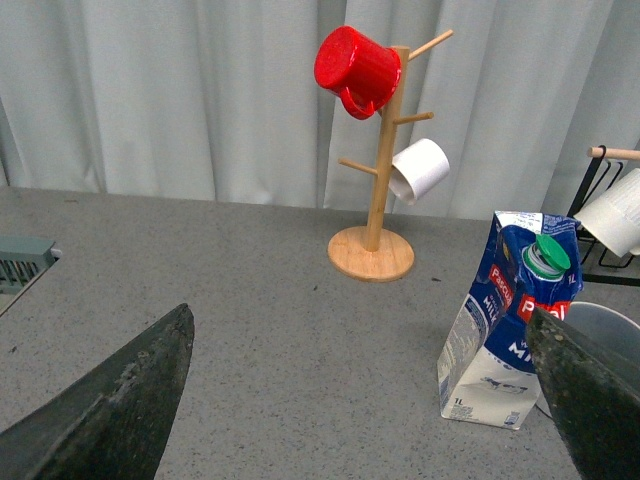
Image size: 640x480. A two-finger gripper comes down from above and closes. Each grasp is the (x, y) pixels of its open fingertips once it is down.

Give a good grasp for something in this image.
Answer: [[470, 242], [593, 288]]

